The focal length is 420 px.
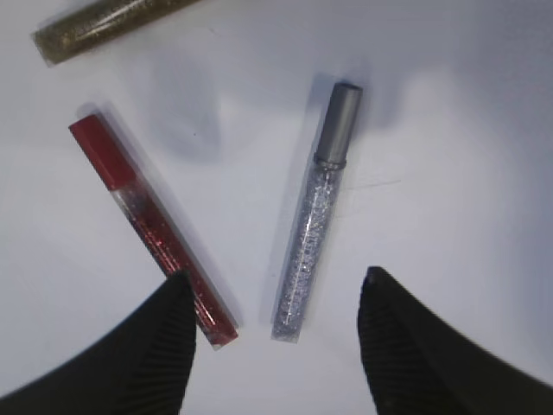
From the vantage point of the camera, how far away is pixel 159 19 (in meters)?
0.169

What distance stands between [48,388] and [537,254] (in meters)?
0.191

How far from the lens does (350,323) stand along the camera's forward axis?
216mm

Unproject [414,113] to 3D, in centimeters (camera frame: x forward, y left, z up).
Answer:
(16.9, -5.4, 3.1)

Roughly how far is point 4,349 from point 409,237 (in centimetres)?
25.0

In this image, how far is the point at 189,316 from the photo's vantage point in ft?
0.363

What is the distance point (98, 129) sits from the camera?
0.184 metres

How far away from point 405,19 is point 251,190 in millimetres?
93

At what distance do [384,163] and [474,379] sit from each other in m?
0.119

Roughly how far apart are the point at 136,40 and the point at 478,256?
0.570ft

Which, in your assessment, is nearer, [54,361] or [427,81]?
[427,81]

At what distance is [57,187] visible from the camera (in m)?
0.208

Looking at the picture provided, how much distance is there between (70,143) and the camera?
0.647 feet

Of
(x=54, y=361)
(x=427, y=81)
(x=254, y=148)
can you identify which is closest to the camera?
(x=427, y=81)

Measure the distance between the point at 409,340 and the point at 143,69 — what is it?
14.9 cm

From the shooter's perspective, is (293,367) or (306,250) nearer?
(306,250)

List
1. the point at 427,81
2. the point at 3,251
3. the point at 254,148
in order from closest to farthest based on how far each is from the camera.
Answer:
the point at 427,81 < the point at 254,148 < the point at 3,251

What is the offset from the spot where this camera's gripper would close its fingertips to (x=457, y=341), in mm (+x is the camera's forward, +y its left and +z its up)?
(-40, -35, -3)

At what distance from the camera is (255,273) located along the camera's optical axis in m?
0.211

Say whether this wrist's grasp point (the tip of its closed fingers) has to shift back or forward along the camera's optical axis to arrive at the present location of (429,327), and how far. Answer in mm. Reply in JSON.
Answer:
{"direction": "back", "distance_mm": 35}

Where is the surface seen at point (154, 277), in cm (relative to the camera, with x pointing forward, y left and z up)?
(22.2, 6.5, -4.5)

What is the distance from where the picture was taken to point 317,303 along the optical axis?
214 mm

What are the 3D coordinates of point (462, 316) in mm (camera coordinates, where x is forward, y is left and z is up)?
(204, -88, -60)

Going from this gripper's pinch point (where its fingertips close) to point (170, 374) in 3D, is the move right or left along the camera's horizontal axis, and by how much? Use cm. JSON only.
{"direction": "left", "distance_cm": 2.3}

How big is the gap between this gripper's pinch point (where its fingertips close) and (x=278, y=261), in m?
0.085

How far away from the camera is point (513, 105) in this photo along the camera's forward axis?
0.163 m

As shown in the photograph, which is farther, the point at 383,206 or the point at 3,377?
the point at 3,377
